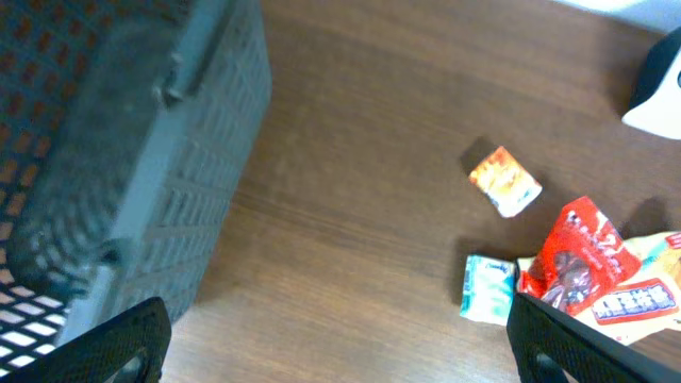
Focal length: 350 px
> Identify whether the red bag located at column 585, row 261 is left or right of the gripper in the image.
right
> In the approach direction, what's the distance between the fingertips and the red bag located at column 585, row 261? Round it.
approx. 24 cm
